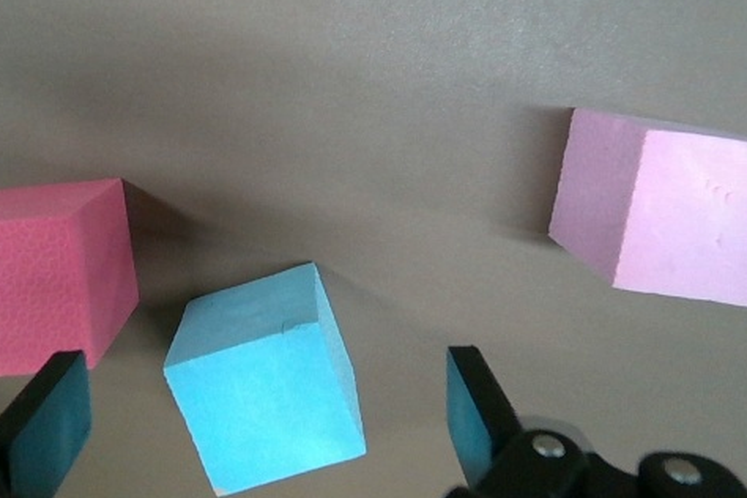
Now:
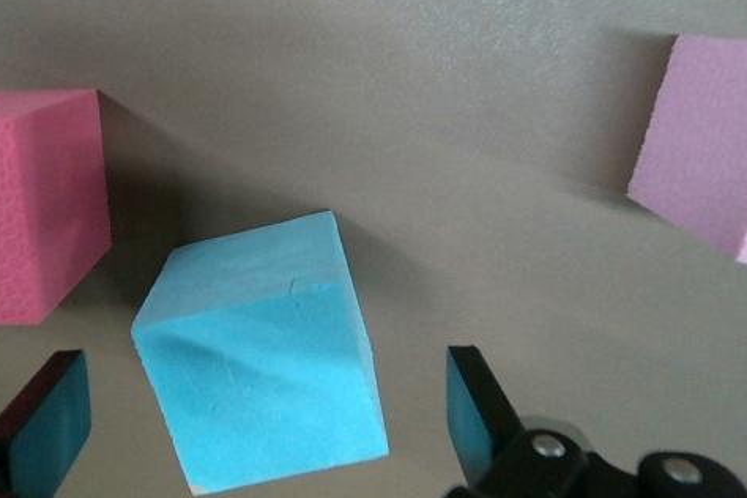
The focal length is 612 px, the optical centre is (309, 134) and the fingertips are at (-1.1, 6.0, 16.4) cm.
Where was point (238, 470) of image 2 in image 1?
[251, 474]
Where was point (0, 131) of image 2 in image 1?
[60, 226]
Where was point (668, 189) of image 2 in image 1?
[573, 231]
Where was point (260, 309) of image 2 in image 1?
[261, 347]
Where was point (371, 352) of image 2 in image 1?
[350, 372]
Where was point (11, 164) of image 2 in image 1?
[69, 250]
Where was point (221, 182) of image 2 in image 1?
[223, 244]
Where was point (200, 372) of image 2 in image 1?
[218, 399]
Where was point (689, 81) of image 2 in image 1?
[582, 145]
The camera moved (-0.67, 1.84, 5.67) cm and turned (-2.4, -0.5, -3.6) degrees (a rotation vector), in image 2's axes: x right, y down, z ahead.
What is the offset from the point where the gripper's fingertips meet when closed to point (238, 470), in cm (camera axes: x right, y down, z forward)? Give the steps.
Same point in image 1: (251, 474)
Lens distortion: small
With the camera's turn undone = (251, 474) rotated by (2.4, 0.5, 3.6) degrees = (238, 437)
Shift in y = 437 − 470 = -33 px
Pixels from centre = 437 − 134 = 303 px
Depth = (focal length × move down − pixels from centre × move ahead) / shift = (612 × 1.84 − 303 × 5.67) / (-33) = (1126.08 − 1718.01) / (-33) = -591.93 / (-33) = 17.9 cm
Right of the camera = (x − centre x) × depth / focal length = (238 − 309) × 17.9 / 612 = -2.1 cm
Down from the camera = (y − centre y) × depth / focal length = (470 − 134) × 17.9 / 612 = 9.8 cm
Offset = (right, down, depth) − fingertips = (-2.1, 9.8, 17.9) − (-1.1, 6.0, 16.4) = (-1.0, 3.8, 1.5) cm
Between the fingers? no
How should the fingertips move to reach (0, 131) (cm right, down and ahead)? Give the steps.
Same point in image 1: (60, 226)
Lens distortion: small
With the camera's turn undone = (60, 226) rotated by (2.4, 0.5, 3.6) degrees = (63, 184)
Shift in x = 63 − 0 = 63 px
Pixels from centre = 63 − 309 = -246 px
Depth = (focal length × move right − pixels from centre × move ahead) / shift = (612 × (-0.67) − (-246) × 5.67) / 63 = (-410.04 − (-1394.82)) / 63 = 984.78 / 63 = 15.6 cm
Right of the camera = (x − centre x) × depth / focal length = (0 − 309) × 15.6 / 612 = -7.9 cm
Down from the camera = (y − centre y) × depth / focal length = (131 − 134) × 15.6 / 612 = -0.1 cm
Offset = (right, down, depth) − fingertips = (-7.9, -0.1, 15.6) − (-1.1, 6.0, 16.4) = (-6.8, -6.1, -0.8) cm
Between the fingers? no
